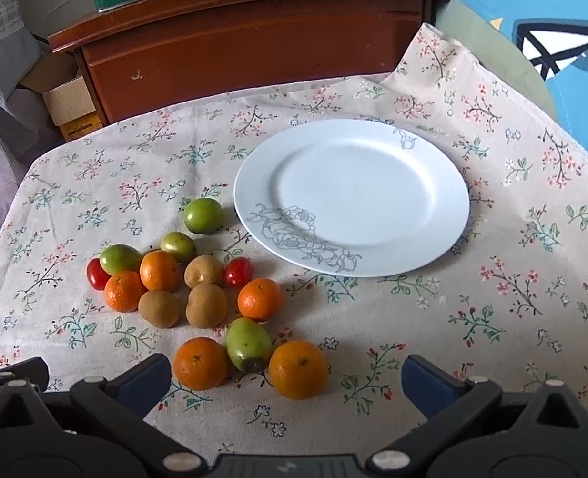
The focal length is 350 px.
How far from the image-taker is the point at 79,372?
21.2 centimetres

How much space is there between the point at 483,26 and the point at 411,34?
0.117 m

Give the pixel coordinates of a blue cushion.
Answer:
(585, 64)

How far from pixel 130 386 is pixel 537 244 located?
32.0cm

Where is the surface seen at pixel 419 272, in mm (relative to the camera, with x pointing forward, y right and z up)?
(254, 94, -24)

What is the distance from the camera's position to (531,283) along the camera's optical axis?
238mm

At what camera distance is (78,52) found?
344mm

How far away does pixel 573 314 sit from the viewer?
0.701ft

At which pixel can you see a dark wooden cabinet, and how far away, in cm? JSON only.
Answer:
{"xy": [253, 44], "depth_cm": 39.0}

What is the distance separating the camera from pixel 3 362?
0.705 feet

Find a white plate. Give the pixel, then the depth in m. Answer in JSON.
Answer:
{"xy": [352, 197], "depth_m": 0.306}

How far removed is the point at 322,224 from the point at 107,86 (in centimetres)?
33.9

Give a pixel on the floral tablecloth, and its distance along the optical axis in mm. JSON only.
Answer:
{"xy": [504, 287], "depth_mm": 238}

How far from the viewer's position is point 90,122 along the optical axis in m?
0.541

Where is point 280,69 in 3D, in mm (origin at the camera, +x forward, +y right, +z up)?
(423, -16, 220)

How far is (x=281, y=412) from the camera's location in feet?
0.629

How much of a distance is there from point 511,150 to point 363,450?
307mm

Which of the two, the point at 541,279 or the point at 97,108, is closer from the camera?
the point at 541,279

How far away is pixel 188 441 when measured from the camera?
0.180 meters

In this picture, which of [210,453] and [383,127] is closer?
[210,453]
